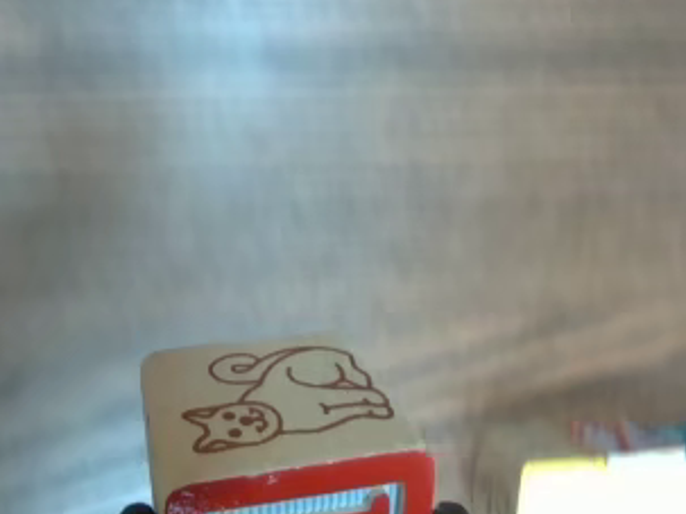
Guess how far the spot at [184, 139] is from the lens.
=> approximately 21.2 cm
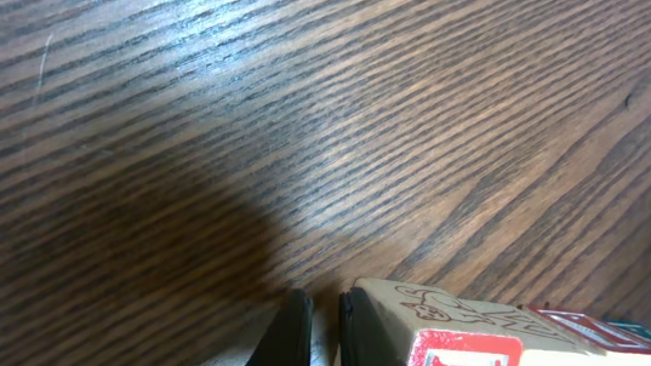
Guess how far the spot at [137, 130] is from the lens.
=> approximately 8.6 cm
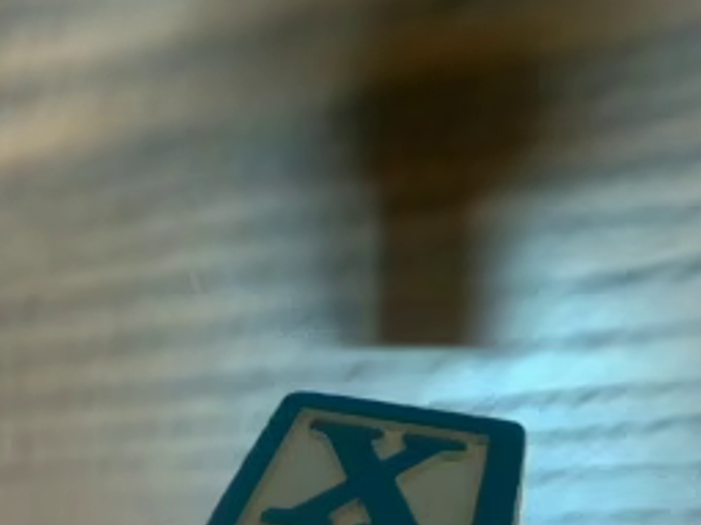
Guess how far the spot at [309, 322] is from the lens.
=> approximately 14.1 cm
